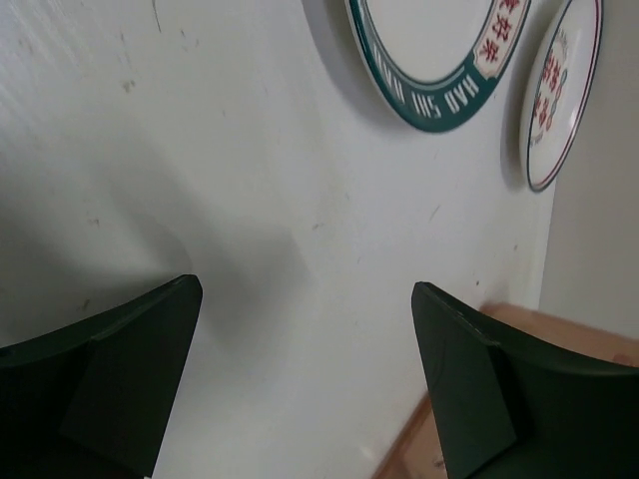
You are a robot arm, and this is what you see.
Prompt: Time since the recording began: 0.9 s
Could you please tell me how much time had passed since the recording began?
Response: 0.9 s had passed since the recording began.

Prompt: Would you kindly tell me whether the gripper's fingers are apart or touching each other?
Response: Apart

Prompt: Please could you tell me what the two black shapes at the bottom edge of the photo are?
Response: Gripper fingers

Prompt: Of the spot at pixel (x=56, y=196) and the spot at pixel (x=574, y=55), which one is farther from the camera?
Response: the spot at pixel (x=574, y=55)

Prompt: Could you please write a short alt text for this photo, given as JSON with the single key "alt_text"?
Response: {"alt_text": "Wrist-camera view of a white surface with two dark gripper fingers at the bottom, round dishes with red markings at the top right, and a brownish object at the lower right."}

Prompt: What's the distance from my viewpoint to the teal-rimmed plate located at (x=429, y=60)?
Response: approx. 22.4cm

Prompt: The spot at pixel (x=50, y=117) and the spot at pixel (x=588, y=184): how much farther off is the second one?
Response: approx. 43.0cm

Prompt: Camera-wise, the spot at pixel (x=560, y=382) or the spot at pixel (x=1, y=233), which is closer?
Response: the spot at pixel (x=560, y=382)

